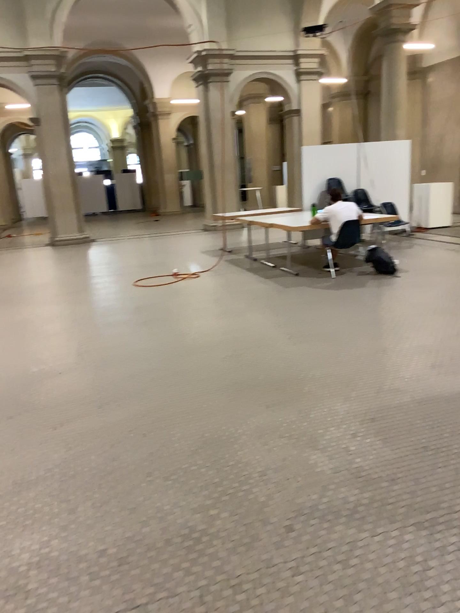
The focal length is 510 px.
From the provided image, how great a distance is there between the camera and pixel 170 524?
230 cm

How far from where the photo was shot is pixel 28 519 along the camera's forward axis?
240cm

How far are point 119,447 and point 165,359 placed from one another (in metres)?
1.42

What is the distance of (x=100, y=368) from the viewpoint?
425 cm

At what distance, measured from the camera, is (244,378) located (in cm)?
387

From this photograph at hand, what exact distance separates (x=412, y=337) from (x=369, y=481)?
7.28ft

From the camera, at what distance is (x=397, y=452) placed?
2736 millimetres

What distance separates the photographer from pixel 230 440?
298 cm

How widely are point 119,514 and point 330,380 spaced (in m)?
1.89

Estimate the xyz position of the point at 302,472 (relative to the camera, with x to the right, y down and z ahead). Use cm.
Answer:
(38, 89, 262)

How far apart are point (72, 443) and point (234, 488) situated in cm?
114

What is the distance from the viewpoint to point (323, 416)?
3199 millimetres

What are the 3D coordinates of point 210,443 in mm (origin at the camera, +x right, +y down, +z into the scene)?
(-106, 836, 2969)

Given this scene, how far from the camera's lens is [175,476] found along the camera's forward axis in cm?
266

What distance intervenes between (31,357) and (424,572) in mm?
3750

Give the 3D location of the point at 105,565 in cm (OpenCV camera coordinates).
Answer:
(-50, 108, 208)

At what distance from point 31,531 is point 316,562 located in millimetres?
1282

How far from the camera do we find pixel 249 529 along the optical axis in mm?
2227
